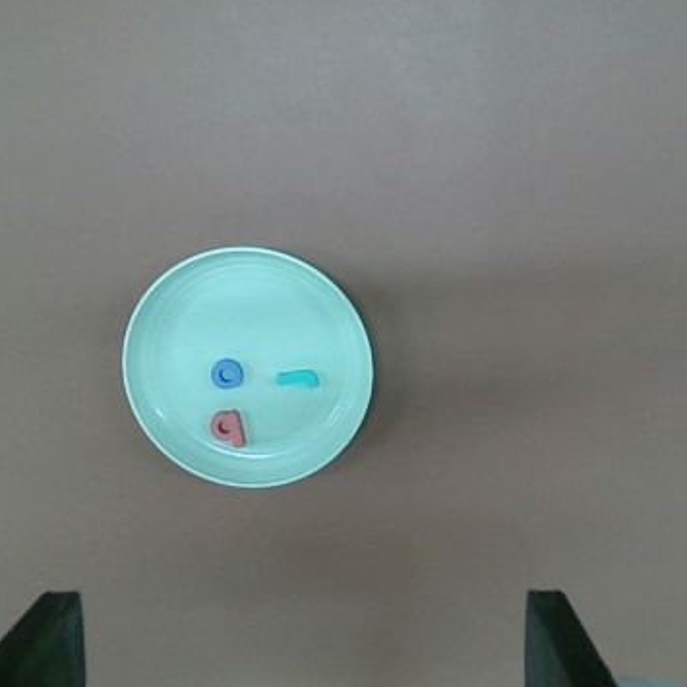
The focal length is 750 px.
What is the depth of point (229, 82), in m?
0.566
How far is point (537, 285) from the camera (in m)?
0.594
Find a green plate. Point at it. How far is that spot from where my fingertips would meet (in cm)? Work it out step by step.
Where the fingertips would meet: pixel (307, 607), depth ≈ 16.4 cm
Green plate: pixel (246, 364), depth ≈ 61.2 cm
Ahead = object depth − fingertip depth = 61.2 − 16.4 = 44.8 cm
Right of the fingertips ≈ -7.7 cm
Down from the fingertips ≈ -2.9 cm
Total distance = √(ahead² + right² + down²) = √(44.8² + (-7.7)² + (-2.9)²) = 45.5 cm
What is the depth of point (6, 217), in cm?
59.6
